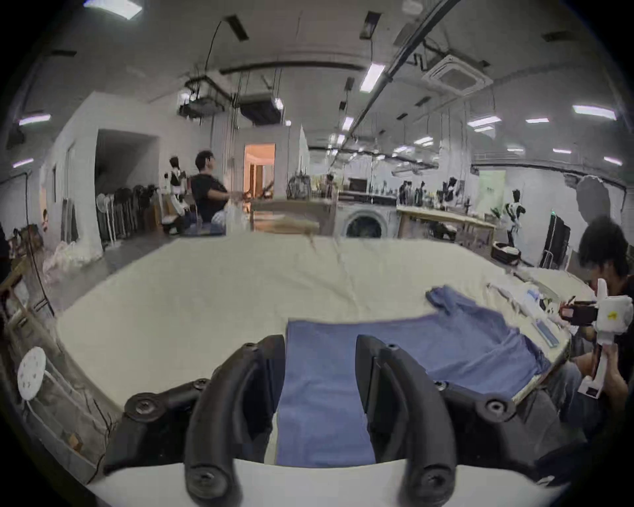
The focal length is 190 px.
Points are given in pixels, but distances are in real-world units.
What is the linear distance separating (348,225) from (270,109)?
508.2 centimetres

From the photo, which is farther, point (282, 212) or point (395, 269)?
point (282, 212)

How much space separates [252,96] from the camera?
12.732ft

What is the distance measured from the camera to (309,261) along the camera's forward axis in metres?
0.789

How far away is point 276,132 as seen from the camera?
5.603 meters

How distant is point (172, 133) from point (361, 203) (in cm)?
544.6

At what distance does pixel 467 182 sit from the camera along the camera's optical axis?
517.7 cm

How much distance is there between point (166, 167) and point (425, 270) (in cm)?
568.6

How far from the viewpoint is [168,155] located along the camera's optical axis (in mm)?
3463

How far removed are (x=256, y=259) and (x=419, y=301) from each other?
2.093 ft

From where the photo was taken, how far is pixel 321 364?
329mm

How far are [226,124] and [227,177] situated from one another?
187.1cm

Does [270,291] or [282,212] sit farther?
[282,212]

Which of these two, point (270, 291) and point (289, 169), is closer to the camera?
point (270, 291)

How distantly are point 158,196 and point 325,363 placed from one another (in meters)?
5.362

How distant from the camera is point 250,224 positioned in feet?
6.011

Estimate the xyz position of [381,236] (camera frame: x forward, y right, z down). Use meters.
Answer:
(1.810, 0.642, -0.176)

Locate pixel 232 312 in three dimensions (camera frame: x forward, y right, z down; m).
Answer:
(0.447, -0.223, 0.154)

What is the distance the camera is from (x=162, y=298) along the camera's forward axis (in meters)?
0.439

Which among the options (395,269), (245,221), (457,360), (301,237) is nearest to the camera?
(457,360)

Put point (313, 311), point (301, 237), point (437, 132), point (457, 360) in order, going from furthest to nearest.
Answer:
point (437, 132)
point (301, 237)
point (313, 311)
point (457, 360)

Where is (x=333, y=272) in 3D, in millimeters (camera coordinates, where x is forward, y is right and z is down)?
(704, 61, 70)

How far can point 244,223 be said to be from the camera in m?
1.740
